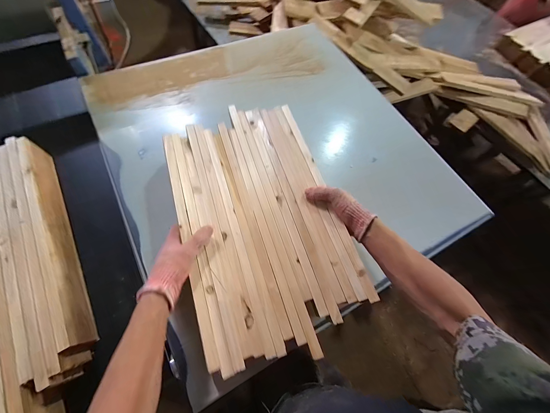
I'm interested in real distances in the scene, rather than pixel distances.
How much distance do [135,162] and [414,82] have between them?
4.282 ft

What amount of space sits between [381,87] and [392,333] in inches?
49.44

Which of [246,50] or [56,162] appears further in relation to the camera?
[246,50]

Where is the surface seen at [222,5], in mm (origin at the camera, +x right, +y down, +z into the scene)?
(-280, -1069, 1259)

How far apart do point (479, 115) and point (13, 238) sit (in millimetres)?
1619

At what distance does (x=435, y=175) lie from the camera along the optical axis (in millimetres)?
752

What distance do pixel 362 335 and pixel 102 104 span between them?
1499 mm

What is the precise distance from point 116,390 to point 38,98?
0.836 meters

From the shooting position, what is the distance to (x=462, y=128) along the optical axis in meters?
1.125

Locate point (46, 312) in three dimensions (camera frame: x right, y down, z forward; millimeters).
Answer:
(-391, 181, 405)

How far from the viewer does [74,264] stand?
0.489 metres

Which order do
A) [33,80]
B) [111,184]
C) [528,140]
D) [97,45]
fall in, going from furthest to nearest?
1. [528,140]
2. [97,45]
3. [33,80]
4. [111,184]

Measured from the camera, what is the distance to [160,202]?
22.66 inches

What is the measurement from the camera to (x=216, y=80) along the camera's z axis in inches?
29.36

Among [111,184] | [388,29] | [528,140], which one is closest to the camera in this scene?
[111,184]

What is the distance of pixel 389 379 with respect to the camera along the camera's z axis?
121.8cm

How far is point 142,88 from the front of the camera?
716 millimetres

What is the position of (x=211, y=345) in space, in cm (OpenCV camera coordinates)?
(-10.3, 22.4, 38.2)

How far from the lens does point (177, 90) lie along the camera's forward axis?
0.724 m

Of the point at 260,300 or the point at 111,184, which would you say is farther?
the point at 111,184

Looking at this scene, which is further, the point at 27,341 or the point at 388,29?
the point at 388,29

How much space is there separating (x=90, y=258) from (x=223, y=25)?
1.343 m

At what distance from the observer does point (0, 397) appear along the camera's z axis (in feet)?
1.163
